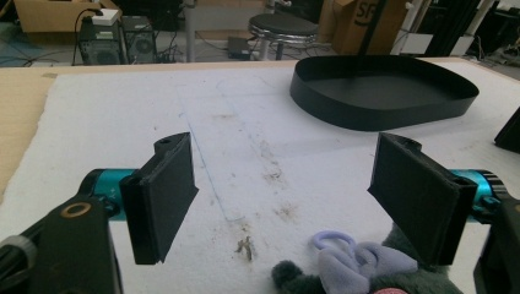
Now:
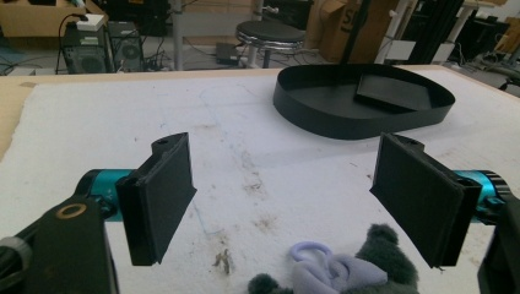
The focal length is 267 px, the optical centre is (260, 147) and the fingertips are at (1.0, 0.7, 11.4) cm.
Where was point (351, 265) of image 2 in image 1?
[380, 253]
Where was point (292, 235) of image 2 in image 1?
[313, 224]
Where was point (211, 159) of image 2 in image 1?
[230, 149]
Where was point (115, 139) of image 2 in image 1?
[136, 127]
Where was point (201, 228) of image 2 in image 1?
[222, 215]
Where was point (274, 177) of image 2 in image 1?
[293, 166]
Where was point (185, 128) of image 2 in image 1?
[203, 118]
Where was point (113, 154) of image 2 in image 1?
[134, 142]
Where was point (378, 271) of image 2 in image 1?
[407, 259]
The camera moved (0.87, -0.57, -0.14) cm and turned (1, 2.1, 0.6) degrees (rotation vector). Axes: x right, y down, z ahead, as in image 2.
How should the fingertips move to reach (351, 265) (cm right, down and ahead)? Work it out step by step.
Match in image 1: (380, 253)
Lens distortion: small
Without the rotation = (380, 253) rotated by (-1, -2.1, -0.6) degrees = (370, 256)
Disparity in x = 370 - 351 = 19 px
Pixels from centre = 370 - 260 = 110 px
Depth = (focal length * move right - pixels from centre * move ahead) / disparity = (267 * 0.87 - 110 * (-0.14)) / 19 = (232.29 - (-15.4)) / 19 = 247.69 / 19 = 13.0 cm
Right of the camera = (x - centre x) * depth / focal length = (351 - 260) * 13.0 / 267 = 4.4 cm
Down from the camera = (y - centre y) * depth / focal length = (265 - 147) * 13.0 / 267 = 5.7 cm
Offset = (right, down, depth) - fingertips = (4.4, 5.7, 13.0) - (1.0, 0.7, 11.4) = (3.4, 5.0, 1.6) cm
Between the fingers? no
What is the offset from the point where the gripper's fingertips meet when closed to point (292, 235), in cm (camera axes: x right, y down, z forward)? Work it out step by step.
Match in image 1: (313, 224)
Lens distortion: small
Without the rotation = (313, 224) rotated by (-1, -2.1, -0.6) degrees = (304, 228)
Disparity in x = 304 - 292 = 12 px
Pixels from centre = 304 - 260 = 44 px
Depth = (focal length * move right - pixels from centre * move ahead) / disparity = (267 * 0.87 - 44 * (-0.14)) / 12 = (232.29 - (-6.16)) / 12 = 238.45 / 12 = 19.9 cm
Right of the camera = (x - centre x) * depth / focal length = (292 - 260) * 19.9 / 267 = 2.4 cm
Down from the camera = (y - centre y) * depth / focal length = (235 - 147) * 19.9 / 267 = 6.6 cm
Offset = (right, down, depth) - fingertips = (2.4, 6.6, 19.9) - (1.0, 0.7, 11.4) = (1.4, 5.9, 8.5) cm
Between the fingers? no
